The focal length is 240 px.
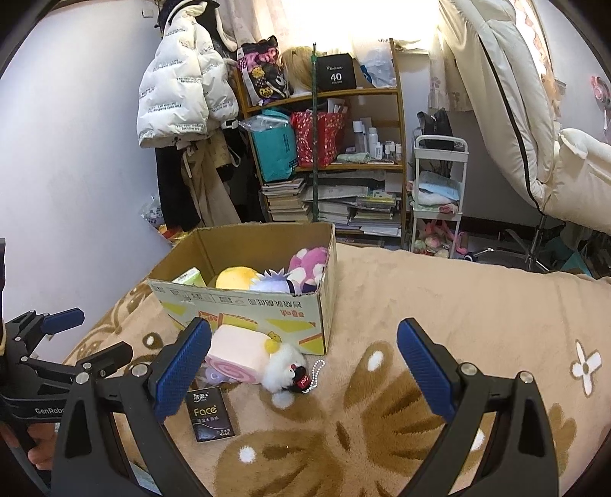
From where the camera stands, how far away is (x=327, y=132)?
2.907 feet

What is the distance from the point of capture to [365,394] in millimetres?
227

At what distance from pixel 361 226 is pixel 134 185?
1227mm

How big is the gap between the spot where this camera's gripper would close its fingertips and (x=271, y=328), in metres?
0.145

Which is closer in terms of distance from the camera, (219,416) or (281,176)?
(219,416)

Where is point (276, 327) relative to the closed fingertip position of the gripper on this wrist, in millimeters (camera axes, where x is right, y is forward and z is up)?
(-32, 128, -47)

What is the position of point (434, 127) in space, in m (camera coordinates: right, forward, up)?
(0.434, 0.615, 0.420)

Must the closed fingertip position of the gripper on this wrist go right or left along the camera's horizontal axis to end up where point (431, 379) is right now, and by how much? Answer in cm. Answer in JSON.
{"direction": "right", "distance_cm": 4.6}

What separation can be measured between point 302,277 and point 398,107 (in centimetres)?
80.0

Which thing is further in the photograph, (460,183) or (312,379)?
(460,183)

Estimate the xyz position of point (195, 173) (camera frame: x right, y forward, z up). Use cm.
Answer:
(-52.6, 101.0, 38.7)

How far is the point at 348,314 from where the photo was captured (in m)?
0.330

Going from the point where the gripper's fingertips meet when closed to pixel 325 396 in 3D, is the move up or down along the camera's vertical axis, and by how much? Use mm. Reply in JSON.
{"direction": "down", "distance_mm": 127}

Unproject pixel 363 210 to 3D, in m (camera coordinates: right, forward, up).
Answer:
(0.282, 1.081, 0.203)

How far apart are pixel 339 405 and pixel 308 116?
0.974 meters

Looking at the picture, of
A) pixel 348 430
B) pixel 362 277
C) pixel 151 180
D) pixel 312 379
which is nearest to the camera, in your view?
pixel 348 430

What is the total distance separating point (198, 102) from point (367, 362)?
96.1 cm

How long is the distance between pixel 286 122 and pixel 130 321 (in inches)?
35.85

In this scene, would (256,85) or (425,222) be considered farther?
(425,222)

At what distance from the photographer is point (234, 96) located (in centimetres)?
83.9

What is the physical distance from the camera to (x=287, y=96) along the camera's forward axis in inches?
35.32

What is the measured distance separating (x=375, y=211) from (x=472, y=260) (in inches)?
20.77

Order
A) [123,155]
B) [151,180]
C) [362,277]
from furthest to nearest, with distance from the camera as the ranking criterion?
1. [151,180]
2. [123,155]
3. [362,277]

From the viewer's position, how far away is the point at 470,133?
32.64 inches

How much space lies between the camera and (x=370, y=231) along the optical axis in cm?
107.8

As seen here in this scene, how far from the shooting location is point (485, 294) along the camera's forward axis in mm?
299

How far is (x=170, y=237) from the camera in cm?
112.6
